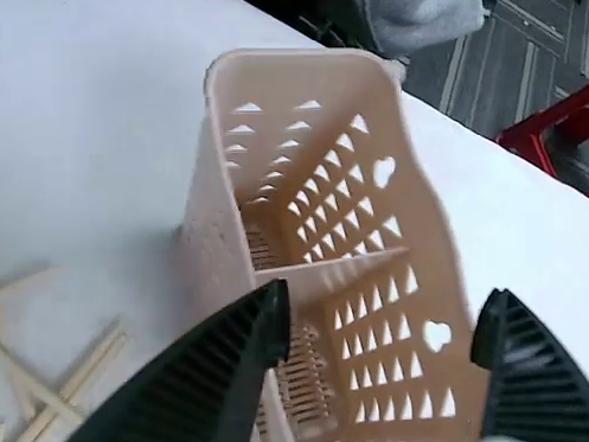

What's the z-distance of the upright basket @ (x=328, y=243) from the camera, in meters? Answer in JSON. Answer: {"answer_m": 0.314}
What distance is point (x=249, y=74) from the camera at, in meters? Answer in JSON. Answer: {"answer_m": 0.220}
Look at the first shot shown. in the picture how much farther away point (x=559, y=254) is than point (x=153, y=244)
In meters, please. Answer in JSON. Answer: {"answer_m": 0.090}
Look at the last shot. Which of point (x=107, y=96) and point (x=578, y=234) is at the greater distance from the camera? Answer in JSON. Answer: {"answer": "point (x=578, y=234)"}
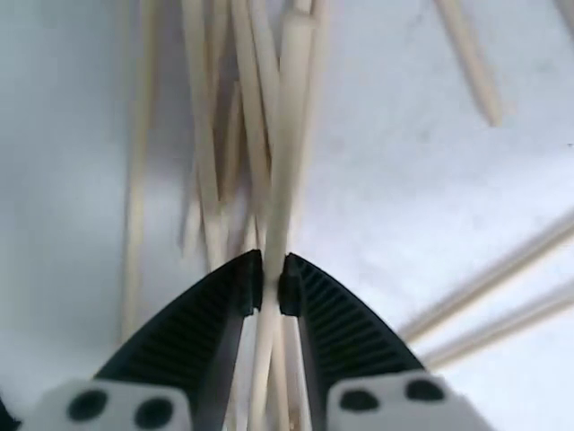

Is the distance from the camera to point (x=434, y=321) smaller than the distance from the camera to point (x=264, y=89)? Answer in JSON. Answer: {"answer": false}
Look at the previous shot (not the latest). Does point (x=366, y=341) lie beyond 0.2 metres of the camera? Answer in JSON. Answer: {"answer": true}
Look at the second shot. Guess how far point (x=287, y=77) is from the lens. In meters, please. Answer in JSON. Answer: {"answer_m": 0.113}
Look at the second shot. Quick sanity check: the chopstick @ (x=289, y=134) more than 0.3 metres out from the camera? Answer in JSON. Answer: {"answer": false}
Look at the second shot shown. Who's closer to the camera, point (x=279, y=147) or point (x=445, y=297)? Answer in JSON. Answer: {"answer": "point (x=279, y=147)"}
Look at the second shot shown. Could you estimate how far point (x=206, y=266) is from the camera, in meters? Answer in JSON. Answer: {"answer_m": 0.157}
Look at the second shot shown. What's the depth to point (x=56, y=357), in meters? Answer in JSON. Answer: {"answer_m": 0.176}
